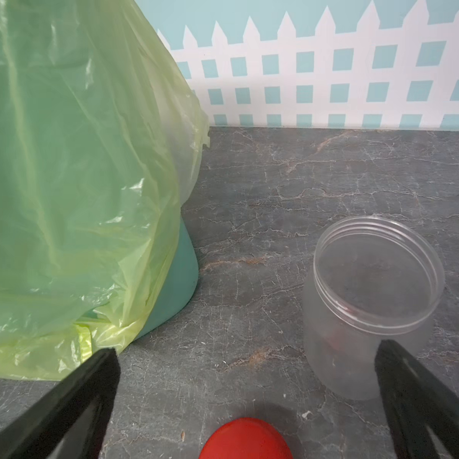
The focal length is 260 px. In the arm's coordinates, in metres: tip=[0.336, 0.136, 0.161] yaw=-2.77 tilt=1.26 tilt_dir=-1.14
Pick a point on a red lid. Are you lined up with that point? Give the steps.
Red lid: at (245, 437)
Going straight down, the gripper lands at: (271, 432)
Error right in the image ≈ -0.018 m
Error up in the image ≈ -0.003 m
Image right, in the arm's axes = (cos(yaw), sin(yaw)) = (cos(-2.77), sin(-2.77)) = (-0.932, -0.363)
Image up, in the arm's axes = (-sin(yaw), cos(yaw)) = (0.363, -0.932)
Move = error right · image right + error up · image up = -0.018 · (-0.932, -0.363) + (-0.003) · (0.363, -0.932) = (0.016, 0.009) m
Goal = tip + move = (0.336, 0.136) + (0.016, 0.009) = (0.352, 0.145) m
Length of the move = √(0.016² + 0.009²) = 0.018 m
Lined up (within 0.02 m)? 0.018 < 0.02, so yes
